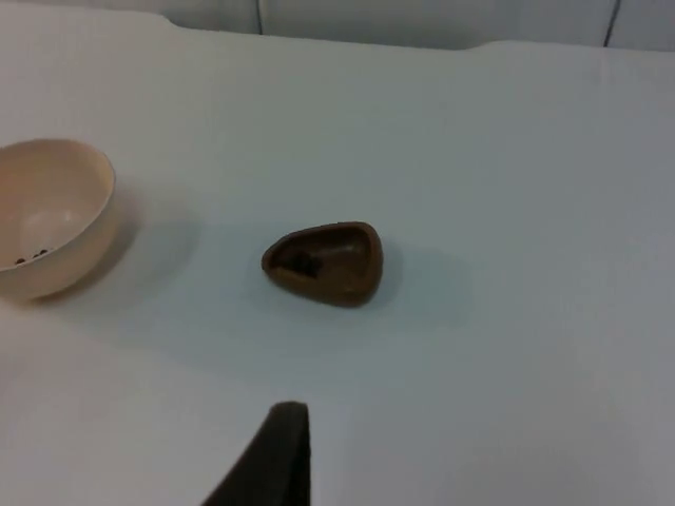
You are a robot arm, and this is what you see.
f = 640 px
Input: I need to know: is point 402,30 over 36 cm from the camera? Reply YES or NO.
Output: YES.
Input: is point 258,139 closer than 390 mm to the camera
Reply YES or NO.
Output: NO.
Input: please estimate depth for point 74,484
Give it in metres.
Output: Depth: 0.412 m.
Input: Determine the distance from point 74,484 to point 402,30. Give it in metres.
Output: Straight line: 0.583 m.
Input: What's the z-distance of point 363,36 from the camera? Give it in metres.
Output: Estimated at 0.762 m.
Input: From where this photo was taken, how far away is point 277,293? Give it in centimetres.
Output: Its depth is about 50.4 cm.
